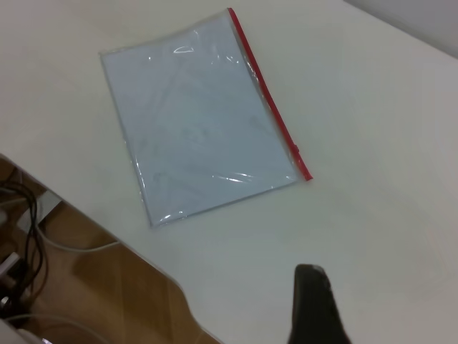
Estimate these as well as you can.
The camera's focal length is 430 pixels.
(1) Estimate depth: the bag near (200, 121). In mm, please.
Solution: 657 millimeters
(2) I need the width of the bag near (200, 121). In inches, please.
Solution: 9.1 inches
